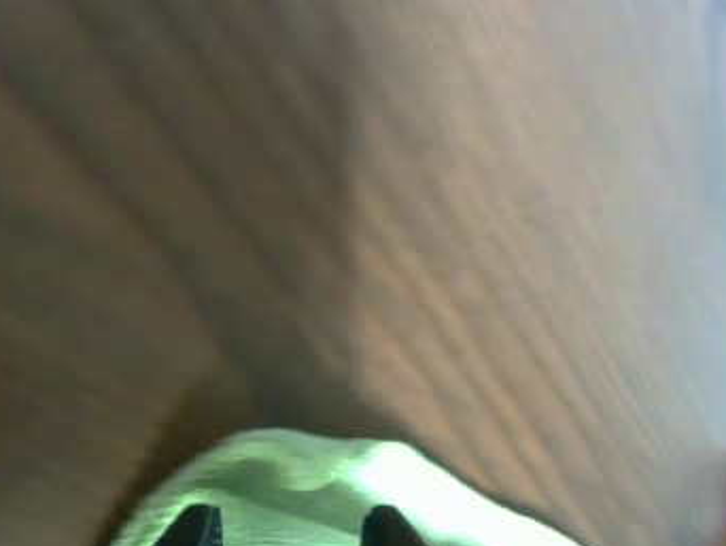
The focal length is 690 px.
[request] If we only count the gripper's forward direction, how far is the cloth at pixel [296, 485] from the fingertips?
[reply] 4.6 cm
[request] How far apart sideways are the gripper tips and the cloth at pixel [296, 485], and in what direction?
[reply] 0.3 cm to the right
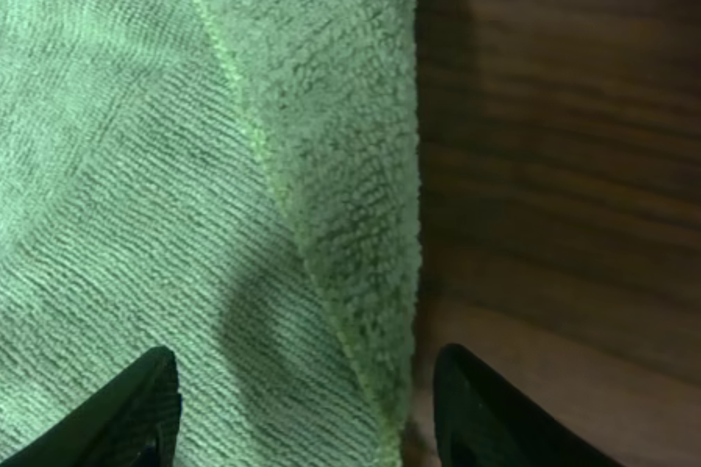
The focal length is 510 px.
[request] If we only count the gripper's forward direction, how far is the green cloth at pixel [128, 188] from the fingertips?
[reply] 4.9 cm
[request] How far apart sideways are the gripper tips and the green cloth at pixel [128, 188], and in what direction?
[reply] 4.5 cm to the left
